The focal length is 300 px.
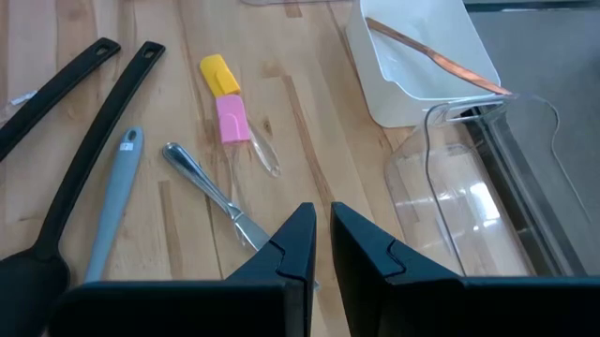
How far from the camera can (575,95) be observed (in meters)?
1.844

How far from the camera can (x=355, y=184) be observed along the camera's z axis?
35.9 centimetres

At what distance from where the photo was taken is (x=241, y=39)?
39.8cm

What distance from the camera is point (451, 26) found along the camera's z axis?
406 millimetres

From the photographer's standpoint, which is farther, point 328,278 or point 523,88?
point 523,88

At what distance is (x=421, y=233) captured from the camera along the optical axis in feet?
1.162

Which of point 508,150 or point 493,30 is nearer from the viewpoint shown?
point 508,150

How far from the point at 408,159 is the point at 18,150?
1.391 ft

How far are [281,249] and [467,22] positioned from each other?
1.413 ft

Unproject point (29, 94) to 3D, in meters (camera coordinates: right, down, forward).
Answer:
(-0.282, -0.076, 0.317)

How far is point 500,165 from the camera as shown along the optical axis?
15.61 inches

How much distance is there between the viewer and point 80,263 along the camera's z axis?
274mm

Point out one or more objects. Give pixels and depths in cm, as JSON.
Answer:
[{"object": "metal utensil", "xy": [211, 191], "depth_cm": 31.5}]

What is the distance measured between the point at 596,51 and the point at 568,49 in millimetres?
223

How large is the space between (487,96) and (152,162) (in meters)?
0.372

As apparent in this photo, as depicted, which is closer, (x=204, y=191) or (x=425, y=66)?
(x=204, y=191)

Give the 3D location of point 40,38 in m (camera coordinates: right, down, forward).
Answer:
(-0.291, -0.144, 0.342)

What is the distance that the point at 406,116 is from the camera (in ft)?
1.188
